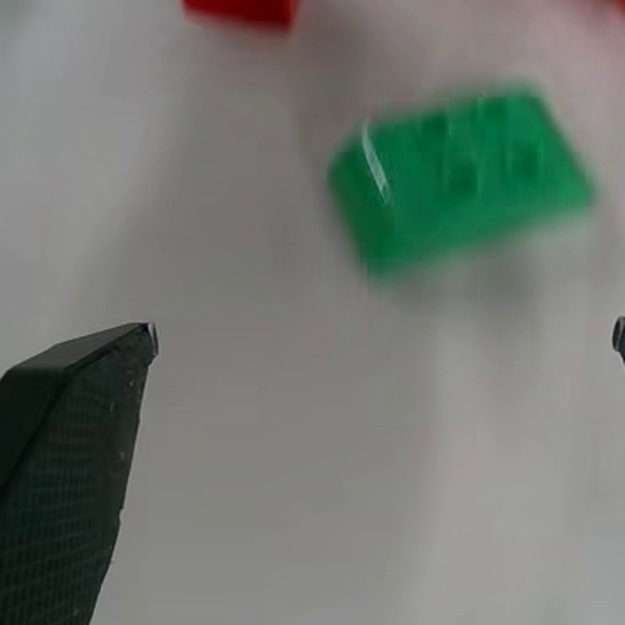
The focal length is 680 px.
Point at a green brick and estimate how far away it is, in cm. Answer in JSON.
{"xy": [453, 176], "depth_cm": 16.3}
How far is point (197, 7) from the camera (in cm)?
19.7
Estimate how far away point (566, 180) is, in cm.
16.9
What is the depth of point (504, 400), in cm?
16.2
